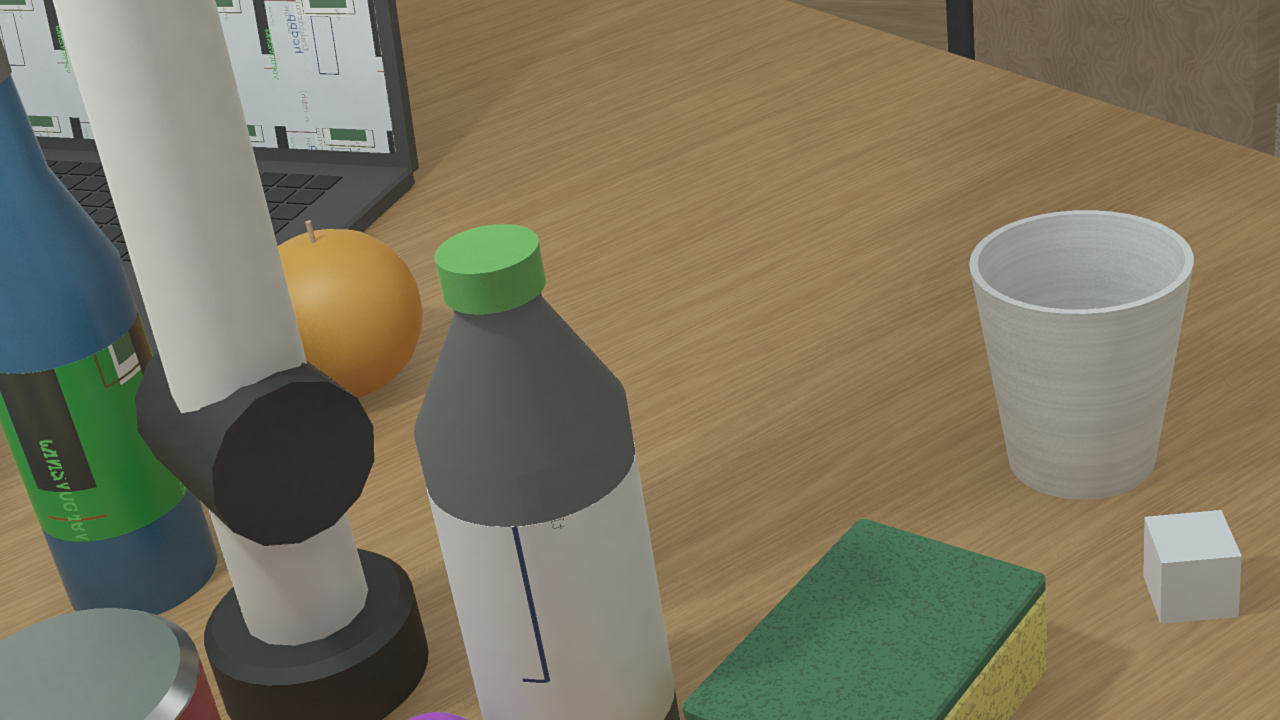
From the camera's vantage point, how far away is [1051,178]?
89.0cm

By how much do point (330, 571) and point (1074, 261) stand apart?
0.31 m

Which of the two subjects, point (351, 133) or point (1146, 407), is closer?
point (1146, 407)

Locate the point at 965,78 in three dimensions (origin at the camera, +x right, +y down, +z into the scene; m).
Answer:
(0.193, -0.167, 1.018)

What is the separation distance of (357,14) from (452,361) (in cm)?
51.2

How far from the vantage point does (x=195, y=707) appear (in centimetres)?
46.3

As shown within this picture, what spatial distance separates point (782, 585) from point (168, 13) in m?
0.30

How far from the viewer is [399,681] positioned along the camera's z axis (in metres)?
0.60

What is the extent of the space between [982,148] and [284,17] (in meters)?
0.40

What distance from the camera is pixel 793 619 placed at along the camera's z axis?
55.4 cm

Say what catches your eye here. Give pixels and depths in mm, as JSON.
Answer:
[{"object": "block", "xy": [1192, 566], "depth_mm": 576}, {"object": "cup", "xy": [1081, 361], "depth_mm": 613}]

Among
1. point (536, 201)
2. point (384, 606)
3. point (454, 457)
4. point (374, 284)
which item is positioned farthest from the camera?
point (536, 201)

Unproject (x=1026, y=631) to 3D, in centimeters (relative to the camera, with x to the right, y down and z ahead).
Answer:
(12.4, 8.7, 55.2)

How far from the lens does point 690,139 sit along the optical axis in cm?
99.6

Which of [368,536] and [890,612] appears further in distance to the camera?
[368,536]

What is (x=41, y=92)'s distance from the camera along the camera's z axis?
107.4cm

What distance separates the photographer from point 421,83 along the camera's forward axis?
1.14m

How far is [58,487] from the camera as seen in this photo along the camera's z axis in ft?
2.09
